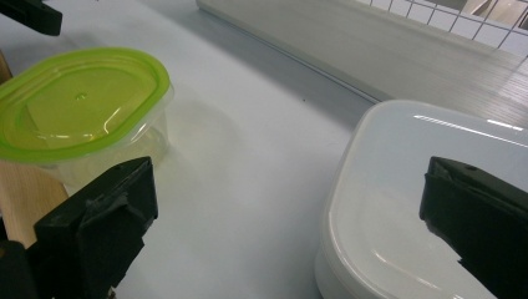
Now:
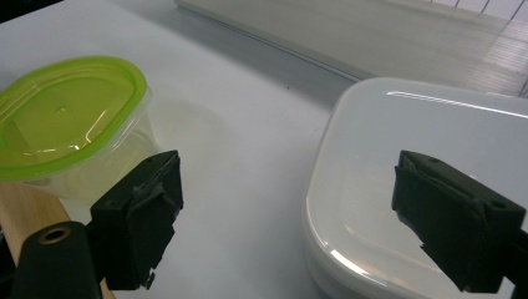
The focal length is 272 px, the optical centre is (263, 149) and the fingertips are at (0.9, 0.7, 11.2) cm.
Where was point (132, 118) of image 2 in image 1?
[152, 114]
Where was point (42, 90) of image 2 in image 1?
[64, 75]
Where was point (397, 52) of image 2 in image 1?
[415, 78]
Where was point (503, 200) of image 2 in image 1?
out of view
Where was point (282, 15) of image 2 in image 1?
[302, 29]
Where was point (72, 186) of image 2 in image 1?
[79, 175]
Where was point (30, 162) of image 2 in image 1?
[43, 146]
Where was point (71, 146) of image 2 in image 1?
[86, 135]
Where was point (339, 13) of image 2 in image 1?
[359, 33]
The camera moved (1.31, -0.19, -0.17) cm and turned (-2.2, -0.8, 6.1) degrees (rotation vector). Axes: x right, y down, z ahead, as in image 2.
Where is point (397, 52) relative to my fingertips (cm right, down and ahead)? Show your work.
Match in image 1: (415, 78)
Lens distortion: small
Corrected for the turn = (415, 78) rotated by (2.2, 0.8, -6.1) degrees = (413, 50)
Disparity in x = 413 - 397 = 16 px
Pixels from centre = 413 - 263 = 150 px
Depth = (focal length × move right - pixels from centre × move ahead) / disparity = (272 × 1.31 - 150 × (-0.17)) / 16 = (356.32 - (-25.5)) / 16 = 381.82 / 16 = 23.9 cm
Right of the camera = (x - centre x) × depth / focal length = (397 - 263) × 23.9 / 272 = 11.8 cm
Down from the camera = (y - centre y) × depth / focal length = (52 - 149) × 23.9 / 272 = -8.5 cm
From the fingertips = (right, down, depth) - fingertips = (11.8, -8.5, 23.9) - (0.9, 0.7, 11.2) = (10.9, -9.2, 12.7) cm
Between the fingers? no
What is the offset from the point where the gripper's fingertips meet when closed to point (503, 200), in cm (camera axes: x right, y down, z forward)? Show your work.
Match in image 1: out of view, so can't triangulate
Estimated depth ≈ 6.4 cm
Right of the camera = (x - centre x) × depth / focal length = (503 - 263) × 6.4 / 272 = 5.6 cm
Down from the camera = (y - centre y) × depth / focal length = (200 - 149) × 6.4 / 272 = 1.2 cm
From the fingertips = (right, down, depth) - fingertips = (5.6, 1.2, 6.4) - (0.9, 0.7, 11.2) = (4.7, 0.5, -4.8) cm
Between the fingers? maybe
